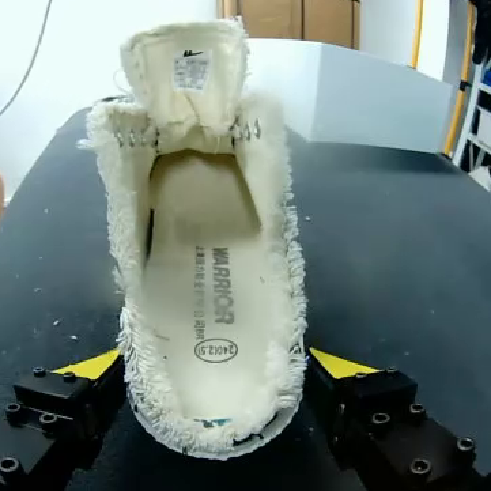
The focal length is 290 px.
Query: With a gradient filter shading the lower part of the frame, which of the printed insole or the white fleece-lined shoe receives heavier shading?
Result: the printed insole
Query: If this picture were rotated 90 degrees counterclockwise, which of the printed insole or the white fleece-lined shoe would be further left?
Result: the white fleece-lined shoe
